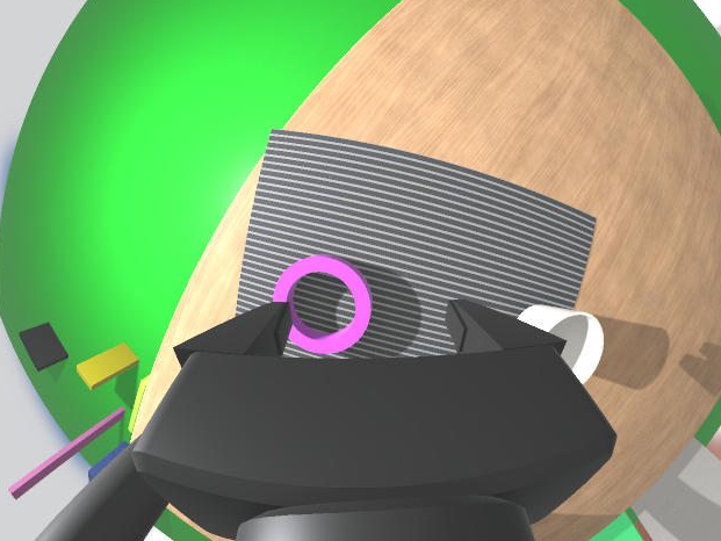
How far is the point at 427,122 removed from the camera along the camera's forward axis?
0.939ft

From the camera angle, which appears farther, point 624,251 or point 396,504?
point 624,251

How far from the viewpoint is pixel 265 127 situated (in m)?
1.20

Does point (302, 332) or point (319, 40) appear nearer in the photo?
point (302, 332)

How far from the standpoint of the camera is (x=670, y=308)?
27.1cm

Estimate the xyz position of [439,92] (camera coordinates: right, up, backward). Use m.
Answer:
(0.090, 0.203, -0.279)

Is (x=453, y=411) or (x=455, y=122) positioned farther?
(x=455, y=122)

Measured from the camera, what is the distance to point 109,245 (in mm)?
1402

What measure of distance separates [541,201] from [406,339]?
225 mm

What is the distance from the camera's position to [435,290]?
0.31 m

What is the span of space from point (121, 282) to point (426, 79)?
2.01 meters

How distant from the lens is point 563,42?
242 mm

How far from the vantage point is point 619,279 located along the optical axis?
281 mm

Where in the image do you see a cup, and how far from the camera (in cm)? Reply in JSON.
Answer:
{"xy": [575, 332], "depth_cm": 26.0}

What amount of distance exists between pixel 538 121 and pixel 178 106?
5.691 feet

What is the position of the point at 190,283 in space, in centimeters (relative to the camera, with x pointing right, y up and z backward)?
(-22.8, -1.8, -34.5)

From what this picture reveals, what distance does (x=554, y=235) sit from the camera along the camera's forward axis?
0.29m

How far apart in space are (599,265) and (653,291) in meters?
0.14
